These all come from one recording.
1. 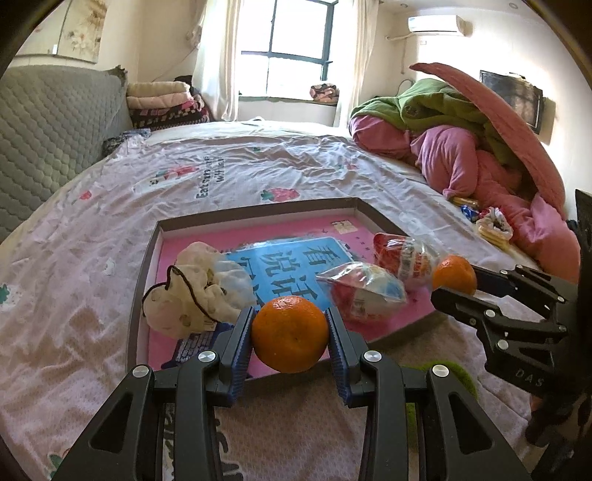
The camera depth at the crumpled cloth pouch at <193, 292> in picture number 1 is 0.133 m.
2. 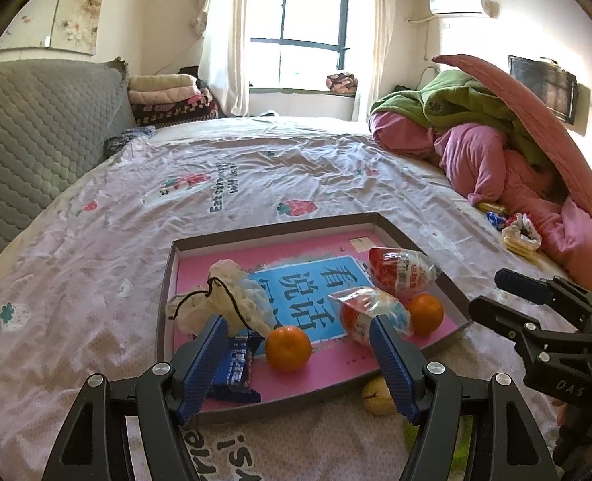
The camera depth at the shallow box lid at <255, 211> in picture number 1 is 0.307 m.
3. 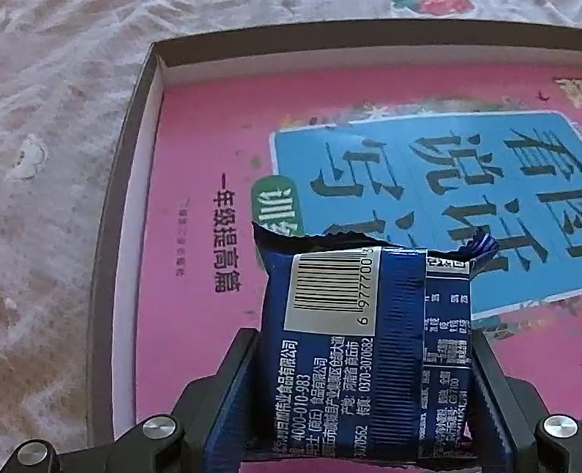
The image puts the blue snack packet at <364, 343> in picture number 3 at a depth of 0.099 m.
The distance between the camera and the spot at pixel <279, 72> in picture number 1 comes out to 2.559 m.
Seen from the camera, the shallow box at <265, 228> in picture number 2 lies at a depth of 0.333 m.
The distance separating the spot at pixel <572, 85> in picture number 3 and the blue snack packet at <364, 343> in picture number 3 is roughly 0.243 m.
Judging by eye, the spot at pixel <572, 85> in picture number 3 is 0.236 m from the camera.
